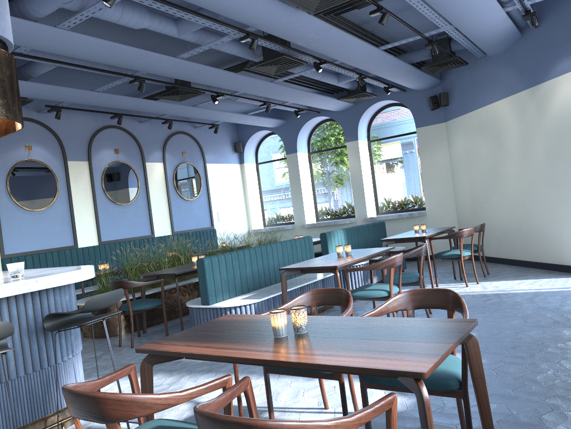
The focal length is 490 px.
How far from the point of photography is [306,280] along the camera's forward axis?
6175 millimetres

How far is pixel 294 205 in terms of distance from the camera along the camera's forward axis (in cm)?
1179

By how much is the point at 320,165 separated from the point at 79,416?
10419 mm

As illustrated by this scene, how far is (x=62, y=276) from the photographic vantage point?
3291 mm

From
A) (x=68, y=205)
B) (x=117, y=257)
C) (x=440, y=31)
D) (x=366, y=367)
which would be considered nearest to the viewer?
(x=366, y=367)

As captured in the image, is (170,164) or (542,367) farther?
(170,164)

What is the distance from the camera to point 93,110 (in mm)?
8561

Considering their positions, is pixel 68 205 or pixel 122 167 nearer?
pixel 68 205

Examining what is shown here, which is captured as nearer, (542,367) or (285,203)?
(542,367)

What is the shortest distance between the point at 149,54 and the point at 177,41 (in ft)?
3.39

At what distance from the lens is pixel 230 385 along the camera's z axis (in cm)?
193

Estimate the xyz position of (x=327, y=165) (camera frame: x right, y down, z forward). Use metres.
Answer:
(1.00, -1.16, 11.77)

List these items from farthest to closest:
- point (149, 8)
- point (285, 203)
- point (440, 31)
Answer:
point (285, 203)
point (440, 31)
point (149, 8)

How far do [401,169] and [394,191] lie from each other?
0.50 m

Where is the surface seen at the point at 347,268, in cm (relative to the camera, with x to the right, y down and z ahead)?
(59, 52, 473)

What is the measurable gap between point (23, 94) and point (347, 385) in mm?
5931

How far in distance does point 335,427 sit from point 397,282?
4066 mm

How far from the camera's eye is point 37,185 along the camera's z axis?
816 centimetres

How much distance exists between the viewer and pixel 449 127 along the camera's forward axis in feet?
31.3

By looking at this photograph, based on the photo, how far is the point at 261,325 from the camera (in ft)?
8.39

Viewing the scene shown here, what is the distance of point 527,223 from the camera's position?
25.1ft

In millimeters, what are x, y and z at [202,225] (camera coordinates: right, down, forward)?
(-1883, 260, 11246)

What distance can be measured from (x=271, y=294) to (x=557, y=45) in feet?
16.6
